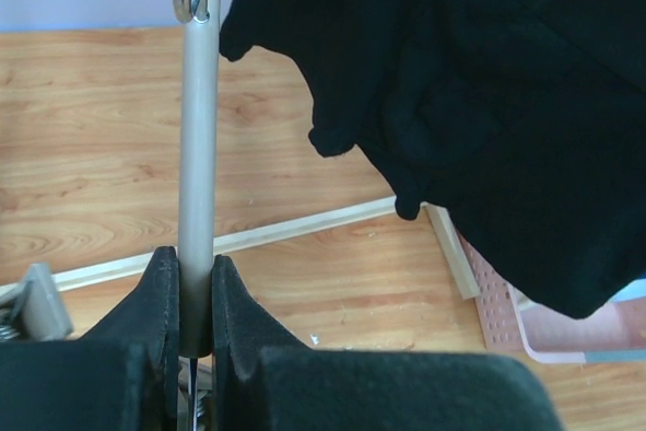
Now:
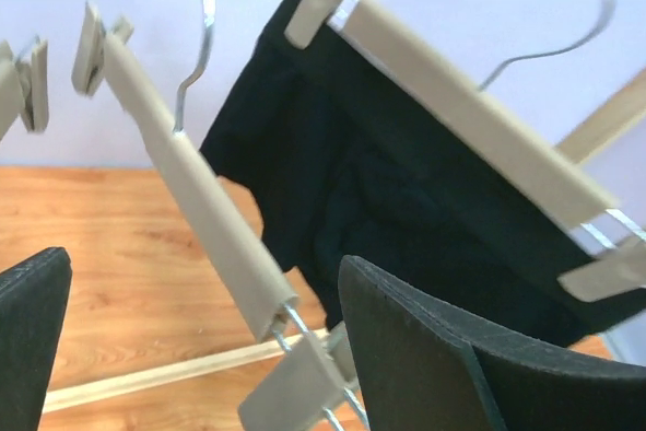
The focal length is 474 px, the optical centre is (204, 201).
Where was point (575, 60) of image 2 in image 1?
out of view
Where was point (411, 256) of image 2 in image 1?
[508, 115]
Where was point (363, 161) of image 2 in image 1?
out of view
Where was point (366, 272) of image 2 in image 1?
on the gripper
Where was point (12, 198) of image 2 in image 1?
[45, 66]
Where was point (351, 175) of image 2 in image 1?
[437, 10]
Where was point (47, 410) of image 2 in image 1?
[97, 281]
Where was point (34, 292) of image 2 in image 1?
on the gripper
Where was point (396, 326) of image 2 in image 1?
on the gripper
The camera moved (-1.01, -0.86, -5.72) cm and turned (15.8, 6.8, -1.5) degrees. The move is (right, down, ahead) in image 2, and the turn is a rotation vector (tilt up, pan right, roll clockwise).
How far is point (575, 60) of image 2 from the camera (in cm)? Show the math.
Same point in image 1: out of view, so can't triangulate
Estimated depth ≈ 73.4 cm
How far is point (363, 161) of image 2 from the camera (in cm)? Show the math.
Same point in image 1: out of view, so can't triangulate
Estimated depth ≈ 36.7 cm
